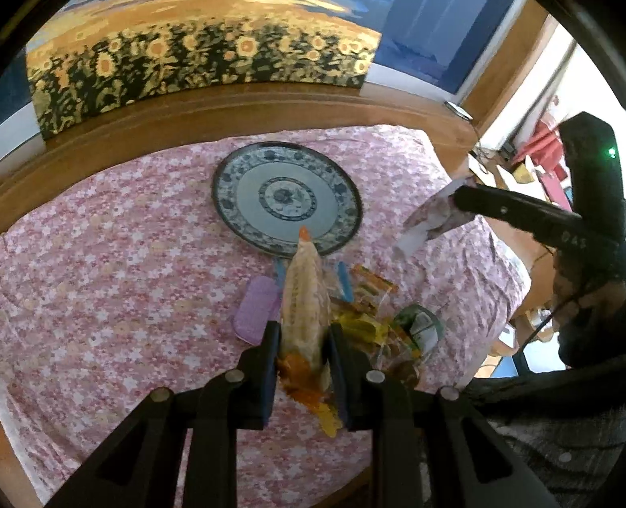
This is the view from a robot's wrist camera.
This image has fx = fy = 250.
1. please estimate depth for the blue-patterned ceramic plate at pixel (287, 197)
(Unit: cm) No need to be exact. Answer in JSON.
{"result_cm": 28}
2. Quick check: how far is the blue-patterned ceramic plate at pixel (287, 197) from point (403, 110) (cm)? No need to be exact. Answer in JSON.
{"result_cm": 33}
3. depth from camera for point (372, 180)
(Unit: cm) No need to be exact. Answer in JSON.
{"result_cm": 35}
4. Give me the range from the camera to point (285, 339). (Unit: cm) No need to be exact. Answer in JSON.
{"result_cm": 11}
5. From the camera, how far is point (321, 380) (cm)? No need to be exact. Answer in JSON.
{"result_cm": 10}
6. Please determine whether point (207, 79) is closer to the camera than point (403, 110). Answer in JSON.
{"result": true}
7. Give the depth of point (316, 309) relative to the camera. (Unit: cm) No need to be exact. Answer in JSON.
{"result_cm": 12}
